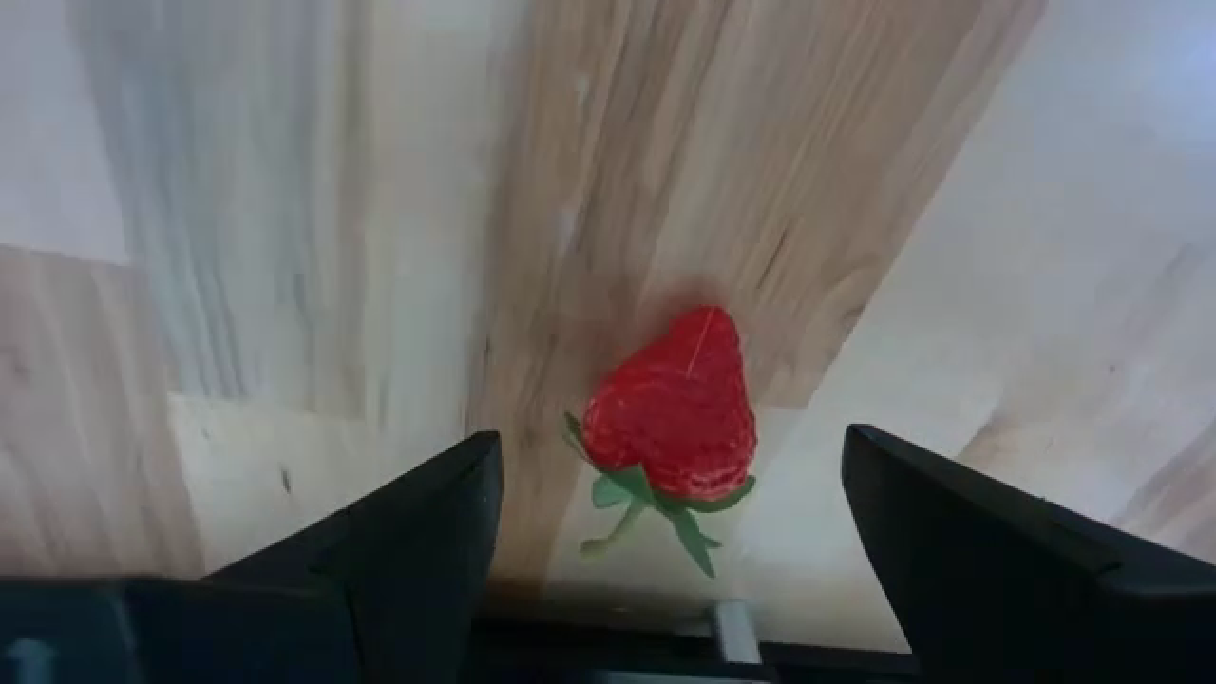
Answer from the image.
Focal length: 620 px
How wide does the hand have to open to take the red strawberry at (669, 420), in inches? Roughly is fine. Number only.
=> 1
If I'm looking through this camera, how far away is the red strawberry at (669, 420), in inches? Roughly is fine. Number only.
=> 4
